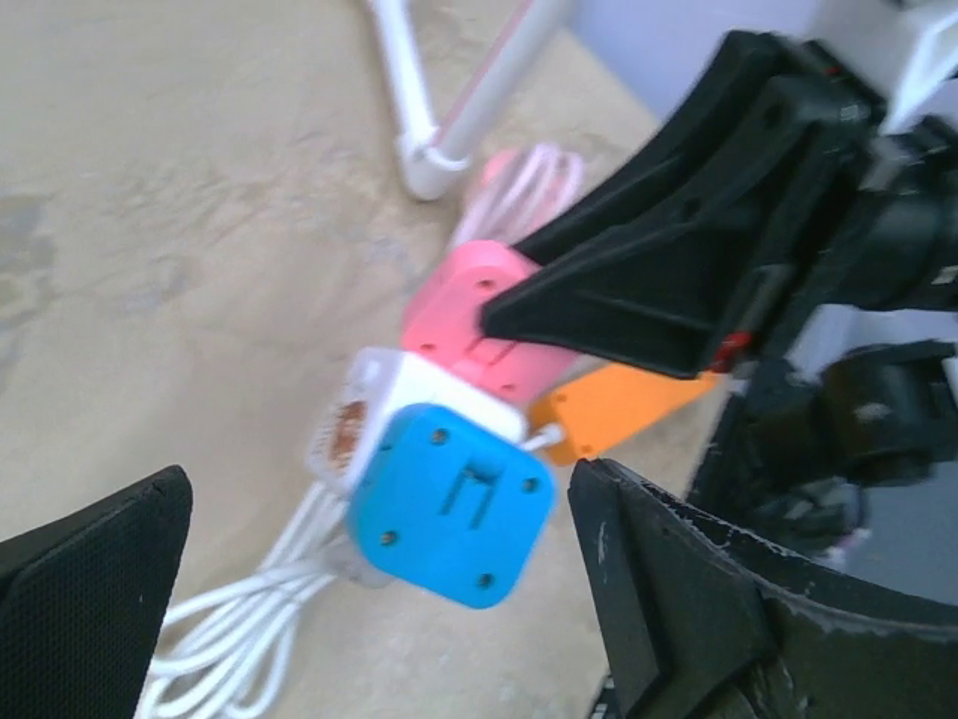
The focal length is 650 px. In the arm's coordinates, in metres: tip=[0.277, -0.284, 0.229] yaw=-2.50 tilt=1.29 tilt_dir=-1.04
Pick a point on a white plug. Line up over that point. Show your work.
White plug: at (395, 381)
Where the gripper would land: (248, 570)
Gap right in the image ≈ 0.020 m
Gap up in the image ≈ 0.047 m
Image right, in the arm's axes = (cos(yaw), sin(yaw)) = (cos(-2.50), sin(-2.50)) = (-0.801, -0.598)
Image up, in the arm's axes = (-sin(yaw), cos(yaw)) = (0.598, -0.801)
Move = gap right × image right + gap up × image up = 0.020 × (-0.801, -0.598) + 0.047 × (0.598, -0.801) = (0.012, -0.050) m
New position = tip + move = (0.277, -0.284) + (0.012, -0.050) = (0.289, -0.334) m
Length of the move = √(0.012² + (-0.050)²) = 0.051 m
Lined up to begin with (within 0.02 m)? 0.051 ≥ 0.02, so no
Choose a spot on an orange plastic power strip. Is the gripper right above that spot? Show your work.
Orange plastic power strip: at (620, 397)
Where the gripper would land: (248, 570)
Gap right in the image ≈ 0.228 m
Gap up in the image ≈ 0.120 m
Image right, in the arm's axes = (cos(yaw), sin(yaw)) = (cos(-2.50), sin(-2.50)) = (-0.801, -0.598)
Image up, in the arm's axes = (-sin(yaw), cos(yaw)) = (0.598, -0.801)
Move = gap right × image right + gap up × image up = 0.228 × (-0.801, -0.598) + 0.120 × (0.598, -0.801) = (-0.111, -0.232) m
New position = tip + move = (0.277, -0.284) + (-0.111, -0.232) = (0.166, -0.516) m
Length of the move = √((-0.111)² + (-0.232)²) = 0.257 m
Lined up (within 0.02 m)? 0.257 ≥ 0.02, so no
